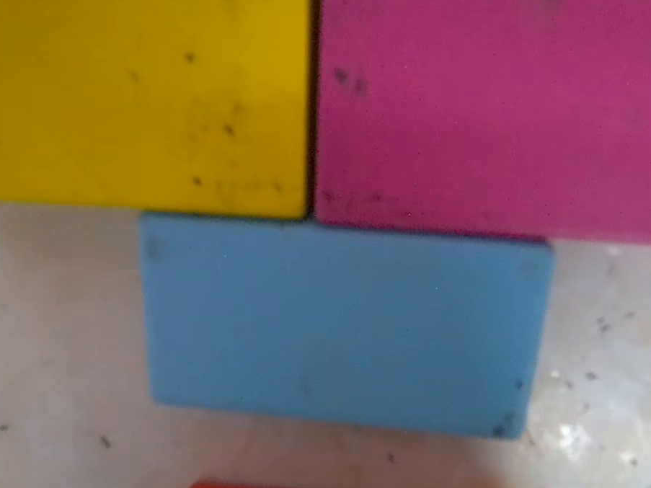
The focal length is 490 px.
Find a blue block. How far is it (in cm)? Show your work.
Position in the image: (304, 320)
Edge pixels: (146, 308), (539, 342)
Span in pixels = √((539 − 146)² + (342 − 308)²) = 394 px
True span ≈ 5.7 cm
Depth = focal length × true span ÷ span in pixels = 490 × 5.7 ÷ 394 = 7.1 cm
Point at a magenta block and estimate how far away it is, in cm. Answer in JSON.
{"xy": [549, 104], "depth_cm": 5.9}
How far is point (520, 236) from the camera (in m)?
0.07
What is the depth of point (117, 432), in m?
0.09
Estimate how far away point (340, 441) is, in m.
0.09
